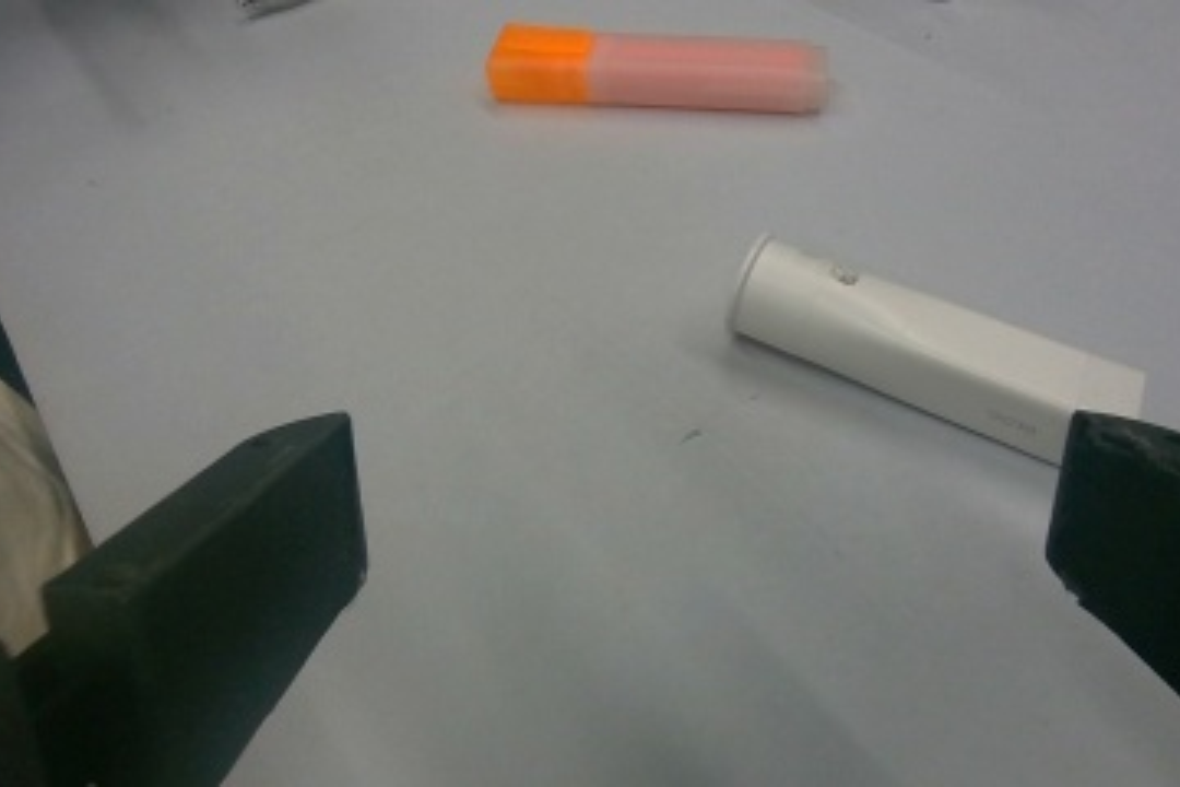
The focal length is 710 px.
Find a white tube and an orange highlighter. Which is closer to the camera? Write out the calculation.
White tube: at (935, 352), depth: about 15.4 cm
Orange highlighter: at (552, 63), depth: about 23.8 cm
Comparison: 15.4 < 23.8
Answer: white tube
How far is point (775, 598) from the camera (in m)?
0.146
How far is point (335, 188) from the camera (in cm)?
22.8
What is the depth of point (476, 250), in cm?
20.9
